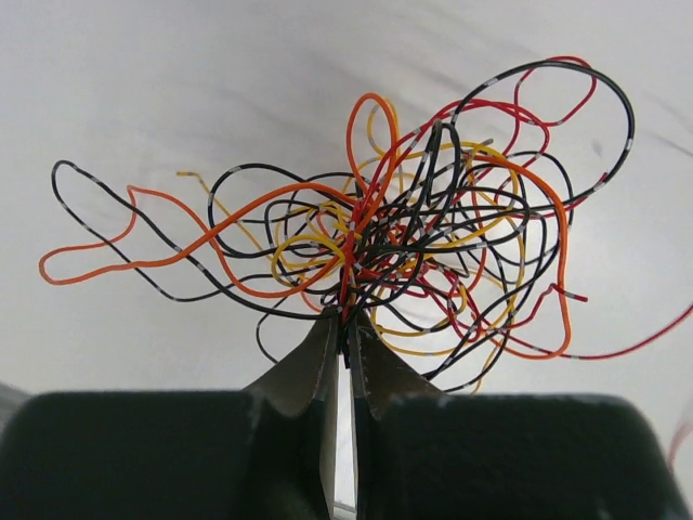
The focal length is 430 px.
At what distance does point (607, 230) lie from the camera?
0.222 m

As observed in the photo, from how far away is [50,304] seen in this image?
24.4 cm

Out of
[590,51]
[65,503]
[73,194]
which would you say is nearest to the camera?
[65,503]

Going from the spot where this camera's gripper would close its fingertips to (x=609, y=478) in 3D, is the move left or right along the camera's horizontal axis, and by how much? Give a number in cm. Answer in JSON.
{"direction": "right", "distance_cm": 2.0}

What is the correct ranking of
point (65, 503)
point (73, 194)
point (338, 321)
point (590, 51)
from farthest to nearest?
point (73, 194) > point (590, 51) > point (338, 321) > point (65, 503)

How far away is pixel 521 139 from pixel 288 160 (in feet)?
0.376

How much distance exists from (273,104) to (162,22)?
0.060 m

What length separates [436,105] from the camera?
0.201m

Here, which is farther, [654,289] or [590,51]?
[654,289]

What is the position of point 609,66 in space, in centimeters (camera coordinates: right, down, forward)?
(12.0, -9.2, 19.4)

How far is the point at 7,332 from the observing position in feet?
0.827

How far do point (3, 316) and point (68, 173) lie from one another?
0.338 feet

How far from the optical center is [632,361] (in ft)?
0.823

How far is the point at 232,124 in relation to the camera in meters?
0.206

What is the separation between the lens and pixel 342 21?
18.9 cm

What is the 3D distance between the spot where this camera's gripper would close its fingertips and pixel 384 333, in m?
0.103

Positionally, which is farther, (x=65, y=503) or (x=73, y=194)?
(x=73, y=194)

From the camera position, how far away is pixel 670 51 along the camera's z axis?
0.191m

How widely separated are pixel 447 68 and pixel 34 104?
19.9 centimetres

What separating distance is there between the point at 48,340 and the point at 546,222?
0.296 m

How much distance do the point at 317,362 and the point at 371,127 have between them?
0.471 feet

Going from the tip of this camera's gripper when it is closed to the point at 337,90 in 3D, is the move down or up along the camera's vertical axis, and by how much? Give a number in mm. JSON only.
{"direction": "up", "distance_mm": 100}

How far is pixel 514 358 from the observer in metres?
0.251

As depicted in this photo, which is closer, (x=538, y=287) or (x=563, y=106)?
(x=563, y=106)

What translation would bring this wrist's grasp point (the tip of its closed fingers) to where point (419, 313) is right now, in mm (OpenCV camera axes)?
(42, 9, 93)

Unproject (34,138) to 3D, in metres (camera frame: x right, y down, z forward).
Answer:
(-0.158, -0.064, 0.210)

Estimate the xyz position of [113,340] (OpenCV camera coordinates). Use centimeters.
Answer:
(-14.1, 4.4, 25.2)
